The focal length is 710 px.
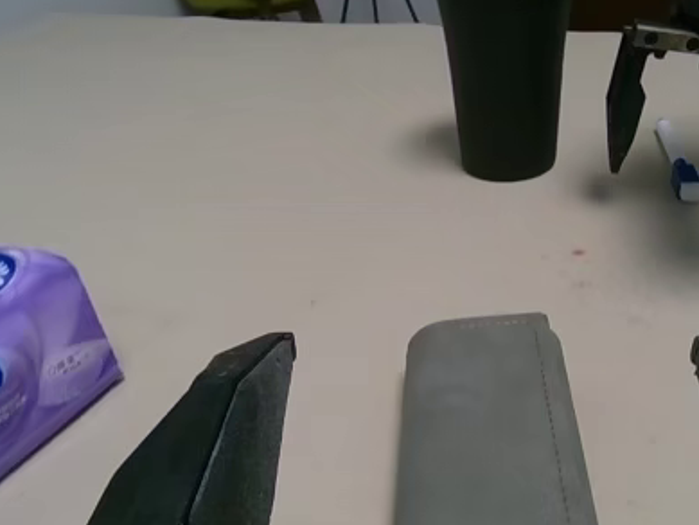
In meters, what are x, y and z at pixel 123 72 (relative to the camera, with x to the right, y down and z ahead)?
(-0.235, -0.199, 0.773)

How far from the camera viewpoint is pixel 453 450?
21.3cm

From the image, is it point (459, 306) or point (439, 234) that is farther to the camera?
point (439, 234)

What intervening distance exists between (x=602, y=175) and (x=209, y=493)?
0.383 m

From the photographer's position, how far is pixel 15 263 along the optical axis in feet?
0.912

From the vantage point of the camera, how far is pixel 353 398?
0.281 meters

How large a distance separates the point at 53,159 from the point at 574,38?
485 millimetres

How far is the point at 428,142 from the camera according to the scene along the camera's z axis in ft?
1.625

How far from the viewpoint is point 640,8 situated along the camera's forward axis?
2.092 metres

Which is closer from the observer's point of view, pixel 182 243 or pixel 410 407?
pixel 410 407

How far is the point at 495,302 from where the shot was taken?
1.051 ft

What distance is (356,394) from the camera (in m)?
0.283

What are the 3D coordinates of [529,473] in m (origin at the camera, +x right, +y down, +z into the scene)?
(0.053, 0.062, 0.199)

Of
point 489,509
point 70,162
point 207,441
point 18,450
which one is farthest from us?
point 70,162

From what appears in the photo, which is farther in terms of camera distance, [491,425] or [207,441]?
[491,425]

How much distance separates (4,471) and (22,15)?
4.918 ft

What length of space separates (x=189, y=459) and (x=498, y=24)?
0.335 metres

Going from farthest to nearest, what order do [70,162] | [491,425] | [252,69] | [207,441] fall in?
[252,69] → [70,162] → [491,425] → [207,441]

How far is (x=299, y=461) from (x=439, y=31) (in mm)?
615

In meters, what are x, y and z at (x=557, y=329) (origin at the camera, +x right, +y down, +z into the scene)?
(0.090, 0.029, 0.296)

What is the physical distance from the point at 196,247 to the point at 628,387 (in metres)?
0.252

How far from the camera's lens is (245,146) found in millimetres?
539

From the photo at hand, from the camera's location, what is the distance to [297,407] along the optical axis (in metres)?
0.283
